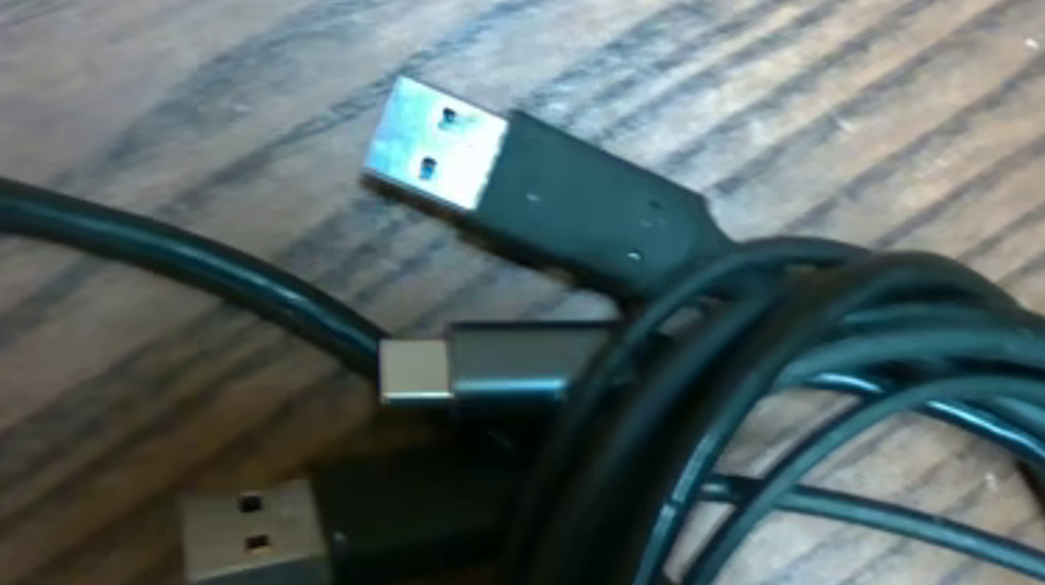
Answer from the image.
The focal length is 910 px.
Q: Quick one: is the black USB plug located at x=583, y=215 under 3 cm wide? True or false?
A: true
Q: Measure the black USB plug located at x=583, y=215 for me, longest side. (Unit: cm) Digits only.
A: 3.9
